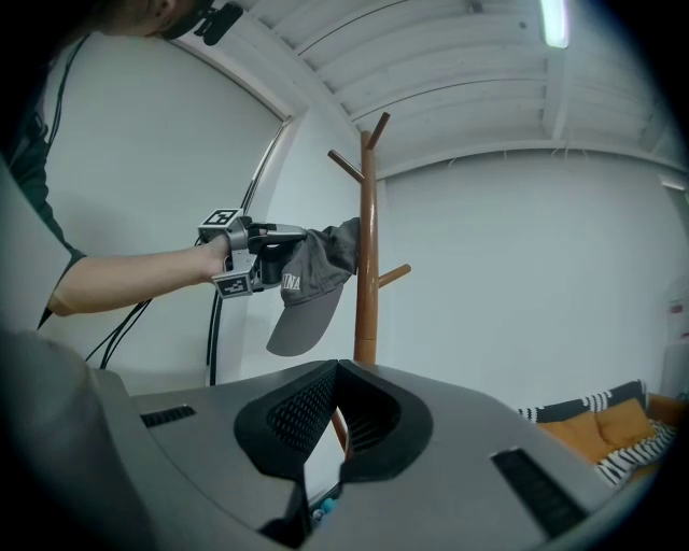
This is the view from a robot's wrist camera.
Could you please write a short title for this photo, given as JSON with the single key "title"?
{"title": "Grey cap held up against a wooden coat rack"}
how far away is the cap near (313, 280) from the spot at (457, 244)
Roughly 118.7 centimetres.
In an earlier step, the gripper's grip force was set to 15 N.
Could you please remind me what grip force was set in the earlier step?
15 N
please estimate depth for the spot at (245, 328)
About 41.8 centimetres.
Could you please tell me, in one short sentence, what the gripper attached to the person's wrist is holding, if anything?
It is holding a grey cap.
Tell me how far into the scene the cap near (313, 280) sits, measured from the camera.
The camera is 25.8 centimetres from the cap near (313, 280).
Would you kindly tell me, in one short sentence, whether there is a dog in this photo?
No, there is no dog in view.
